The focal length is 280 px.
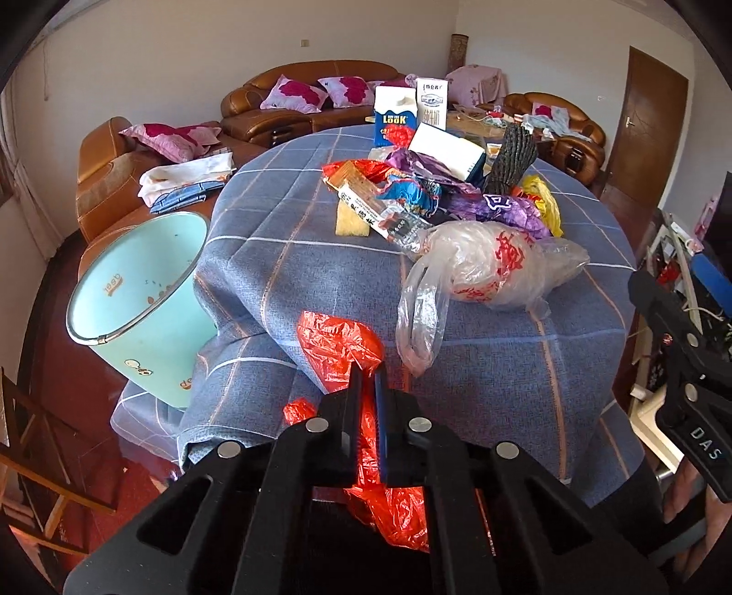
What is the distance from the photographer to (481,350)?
5.94 inches

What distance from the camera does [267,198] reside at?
0.928 feet

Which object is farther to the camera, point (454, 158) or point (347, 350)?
point (454, 158)

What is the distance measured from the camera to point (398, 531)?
0.281 ft

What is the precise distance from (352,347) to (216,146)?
6.117 feet

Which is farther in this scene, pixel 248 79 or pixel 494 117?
pixel 248 79

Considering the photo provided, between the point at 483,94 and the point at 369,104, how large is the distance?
6.141 ft

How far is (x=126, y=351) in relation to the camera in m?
0.19

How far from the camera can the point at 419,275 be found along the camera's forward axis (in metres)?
0.15

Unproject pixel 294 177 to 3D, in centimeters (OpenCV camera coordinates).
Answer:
(-9.3, -16.0, 33.3)

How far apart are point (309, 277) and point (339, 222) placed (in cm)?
6.9

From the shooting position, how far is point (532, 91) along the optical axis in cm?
252.8

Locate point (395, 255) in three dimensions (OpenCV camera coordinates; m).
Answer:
(0.022, -0.035, 0.216)

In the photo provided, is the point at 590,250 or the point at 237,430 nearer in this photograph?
the point at 237,430

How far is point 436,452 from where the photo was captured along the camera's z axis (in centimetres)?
6.4

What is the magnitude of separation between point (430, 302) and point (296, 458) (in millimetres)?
99

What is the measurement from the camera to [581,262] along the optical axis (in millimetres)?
159

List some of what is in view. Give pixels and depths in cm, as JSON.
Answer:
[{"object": "crinkly red plastic bag", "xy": [341, 344], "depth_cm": 12.5}, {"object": "smooth mint bin", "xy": [137, 293], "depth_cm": 33.0}]
